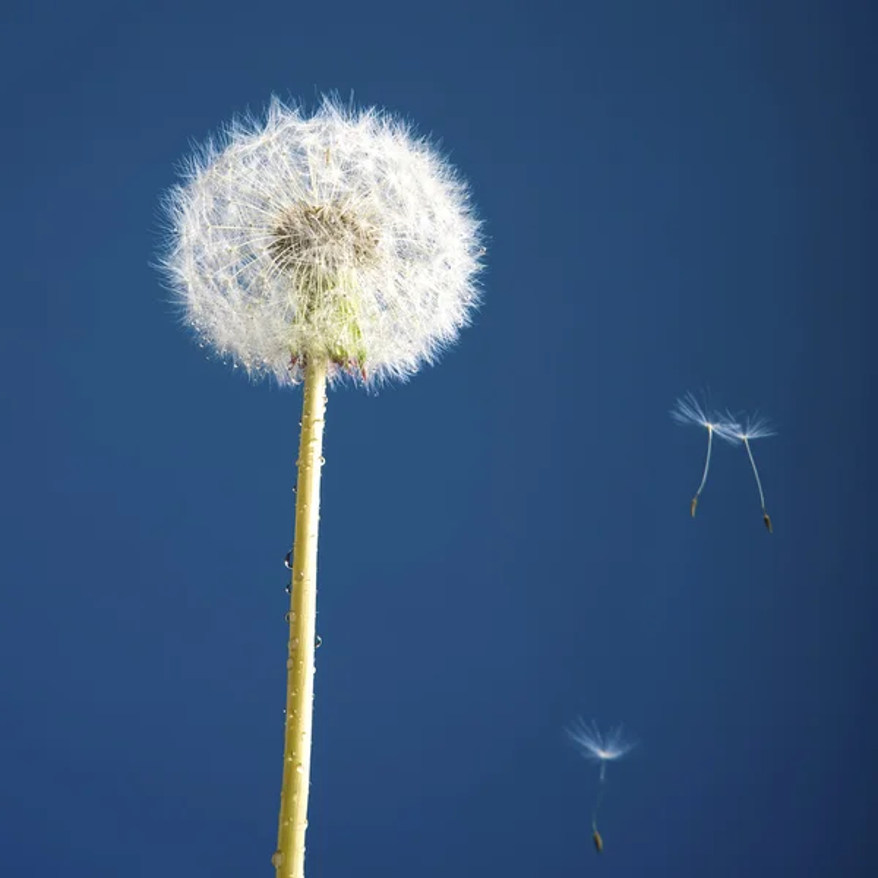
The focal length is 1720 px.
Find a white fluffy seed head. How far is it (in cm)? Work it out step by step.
Location: (322, 246)
Edges: (170, 223), (480, 267)
Span in pixels = √((480 - 170)² + (267 - 223)²) = 313 px
True span ≈ 4.4 cm
Depth = focal length · true span / span in pixels = 1720 · 4.4 / 313 = 24.2 cm
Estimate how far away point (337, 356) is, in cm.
23.1
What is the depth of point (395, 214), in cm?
24.2
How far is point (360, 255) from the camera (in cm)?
23.5
